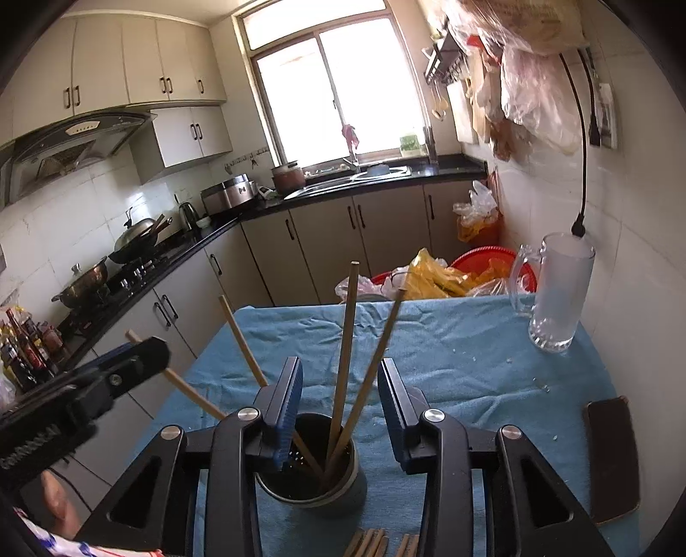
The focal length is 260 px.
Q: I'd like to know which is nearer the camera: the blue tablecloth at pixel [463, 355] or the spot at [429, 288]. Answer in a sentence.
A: For the blue tablecloth at pixel [463, 355] versus the spot at [429, 288], closer to the camera is the blue tablecloth at pixel [463, 355].
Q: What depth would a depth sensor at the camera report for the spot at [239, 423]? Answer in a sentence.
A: In camera coordinates, the spot at [239, 423] has a depth of 72 mm.
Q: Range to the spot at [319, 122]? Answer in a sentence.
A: From where the picture was taken, the spot at [319, 122] is about 1625 mm away.
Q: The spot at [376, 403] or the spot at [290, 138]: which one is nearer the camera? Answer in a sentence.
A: The spot at [376, 403] and the spot at [290, 138] differ in depth, and the closer of them is the spot at [376, 403].
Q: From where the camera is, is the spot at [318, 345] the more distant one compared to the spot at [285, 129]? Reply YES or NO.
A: NO
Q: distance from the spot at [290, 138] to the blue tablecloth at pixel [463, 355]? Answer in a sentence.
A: distance from the spot at [290, 138] to the blue tablecloth at pixel [463, 355] is roughly 1990 mm
